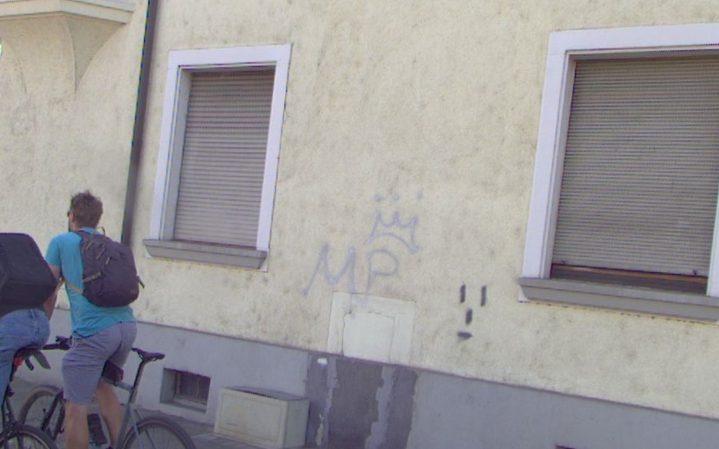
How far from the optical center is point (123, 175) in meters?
9.15

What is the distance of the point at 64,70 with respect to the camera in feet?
31.7

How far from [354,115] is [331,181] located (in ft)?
1.98

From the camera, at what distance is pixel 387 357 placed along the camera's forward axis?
7.41 metres

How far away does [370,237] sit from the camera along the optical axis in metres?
7.63

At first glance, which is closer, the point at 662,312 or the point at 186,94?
the point at 662,312

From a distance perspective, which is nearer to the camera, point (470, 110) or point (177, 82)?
point (470, 110)

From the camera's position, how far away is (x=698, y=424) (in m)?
6.10

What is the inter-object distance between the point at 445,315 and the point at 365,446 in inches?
51.3

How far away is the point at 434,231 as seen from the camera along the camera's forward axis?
7354mm

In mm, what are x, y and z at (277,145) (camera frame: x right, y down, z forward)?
(-780, -714, 8168)

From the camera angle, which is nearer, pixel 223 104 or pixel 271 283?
pixel 271 283

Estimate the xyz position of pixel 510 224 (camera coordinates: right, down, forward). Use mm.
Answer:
(1216, 11, 7051)

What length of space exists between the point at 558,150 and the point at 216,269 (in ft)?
11.3

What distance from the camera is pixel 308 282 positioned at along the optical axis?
311 inches

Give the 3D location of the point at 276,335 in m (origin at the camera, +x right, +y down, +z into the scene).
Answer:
(-0.79, 1.01, 7.97)

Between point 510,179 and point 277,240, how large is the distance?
7.52ft

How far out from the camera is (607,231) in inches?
268

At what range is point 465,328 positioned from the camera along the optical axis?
708 centimetres

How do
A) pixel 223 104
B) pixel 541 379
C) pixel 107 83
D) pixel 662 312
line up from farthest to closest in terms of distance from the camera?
pixel 107 83 → pixel 223 104 → pixel 541 379 → pixel 662 312

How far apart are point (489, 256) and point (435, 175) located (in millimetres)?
834

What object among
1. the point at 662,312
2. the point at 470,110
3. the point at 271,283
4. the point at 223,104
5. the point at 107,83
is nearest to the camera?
the point at 662,312

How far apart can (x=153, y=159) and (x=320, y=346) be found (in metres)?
2.78
